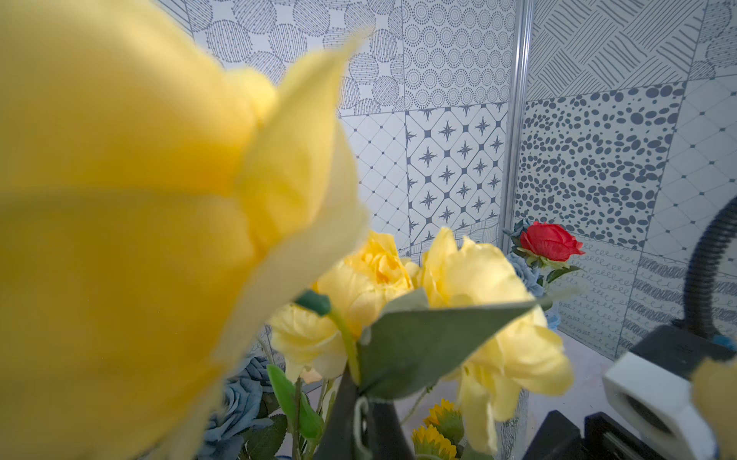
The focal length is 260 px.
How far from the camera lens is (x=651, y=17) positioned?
1.668ft

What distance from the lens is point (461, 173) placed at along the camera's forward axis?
760mm

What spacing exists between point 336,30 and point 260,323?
58.4 cm

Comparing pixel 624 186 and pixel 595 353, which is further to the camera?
pixel 595 353

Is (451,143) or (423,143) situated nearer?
(423,143)

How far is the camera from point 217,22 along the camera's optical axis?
0.43 m

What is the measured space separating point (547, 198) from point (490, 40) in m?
0.45

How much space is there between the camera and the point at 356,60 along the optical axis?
543 mm

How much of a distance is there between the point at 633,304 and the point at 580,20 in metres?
0.66

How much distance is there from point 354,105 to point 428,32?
0.810 ft

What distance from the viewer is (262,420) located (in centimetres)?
27.1

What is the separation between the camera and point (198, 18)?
415mm

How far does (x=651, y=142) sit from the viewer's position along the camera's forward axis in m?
0.55

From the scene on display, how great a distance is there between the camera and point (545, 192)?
0.77 meters

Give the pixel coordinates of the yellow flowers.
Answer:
[527,356]

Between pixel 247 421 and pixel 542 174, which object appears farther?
pixel 542 174

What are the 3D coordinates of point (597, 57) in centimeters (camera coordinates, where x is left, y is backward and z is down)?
(-53.9, -59.3, -35.9)

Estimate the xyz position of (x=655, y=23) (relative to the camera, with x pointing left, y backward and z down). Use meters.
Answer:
(-0.573, -0.505, -0.366)
